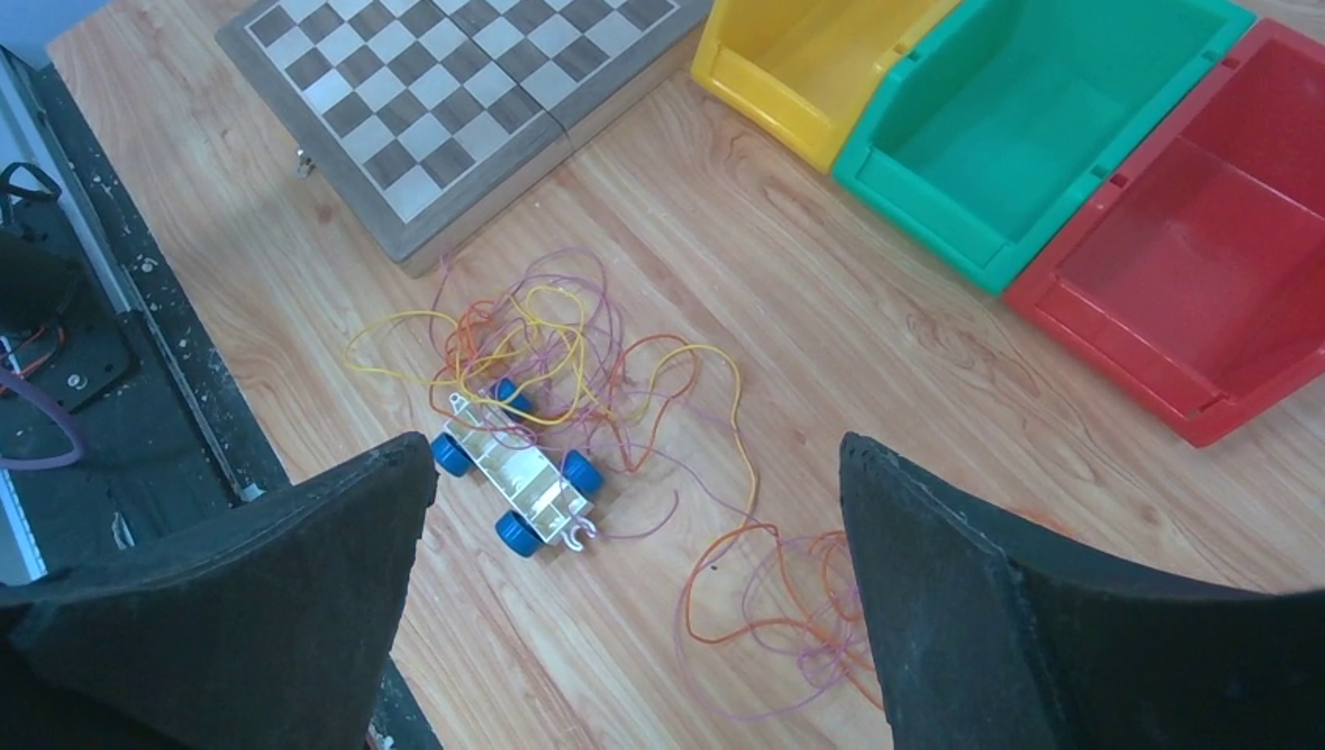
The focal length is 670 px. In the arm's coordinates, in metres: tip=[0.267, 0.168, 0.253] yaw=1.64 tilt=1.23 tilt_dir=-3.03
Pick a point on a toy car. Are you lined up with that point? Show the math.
Toy car: at (544, 488)
Spot straight below the gripper: (697, 551)
Offset right in the image ≈ -0.084 m
Offset up in the image ≈ 0.033 m
Image right, in the arm's axes = (cos(yaw), sin(yaw)) = (cos(1.64), sin(1.64)) = (-0.069, 0.998)
Image up, in the arm's axes = (-sin(yaw), cos(yaw)) = (-0.998, -0.069)
Move = offset right × image right + offset up × image up = -0.084 × (-0.069, 0.998) + 0.033 × (-0.998, -0.069) = (-0.027, -0.086) m
Target = tip + move = (0.267, 0.168) + (-0.027, -0.086) = (0.240, 0.082) m
Length of the move = √((-0.027)² + (-0.086)²) = 0.090 m
Lined up (within 0.02 m)? 0.090 ≥ 0.02, so no
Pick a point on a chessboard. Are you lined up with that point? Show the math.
Chessboard: at (435, 97)
Spot straight below the gripper: (697, 551)
Offset right in the image ≈ -0.178 m
Offset up in the image ≈ 0.311 m
Image right, in the arm's axes = (cos(yaw), sin(yaw)) = (cos(1.64), sin(1.64)) = (-0.069, 0.998)
Image up, in the arm's axes = (-sin(yaw), cos(yaw)) = (-0.998, -0.069)
Move = offset right × image right + offset up × image up = -0.178 × (-0.069, 0.998) + 0.311 × (-0.998, -0.069) = (-0.298, -0.199) m
Target = tip + move = (0.267, 0.168) + (-0.298, -0.199) = (-0.031, -0.031) m
Length of the move = √((-0.298)² + (-0.199)²) = 0.358 m
Lined up (within 0.02 m)? 0.358 ≥ 0.02, so no
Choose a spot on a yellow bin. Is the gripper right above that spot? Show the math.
Yellow bin: at (797, 55)
Spot straight below the gripper: (697, 551)
Offset right in the image ≈ 0.078 m
Offset up in the image ≈ 0.333 m
Image right, in the arm's axes = (cos(yaw), sin(yaw)) = (cos(1.64), sin(1.64)) = (-0.069, 0.998)
Image up, in the arm's axes = (-sin(yaw), cos(yaw)) = (-0.998, -0.069)
Move = offset right × image right + offset up × image up = 0.078 × (-0.069, 0.998) + 0.333 × (-0.998, -0.069) = (-0.338, 0.055) m
Target = tip + move = (0.267, 0.168) + (-0.338, 0.055) = (-0.071, 0.223) m
Length of the move = √((-0.338)² + 0.055²) = 0.342 m
Lined up (within 0.02 m)? 0.342 ≥ 0.02, so no
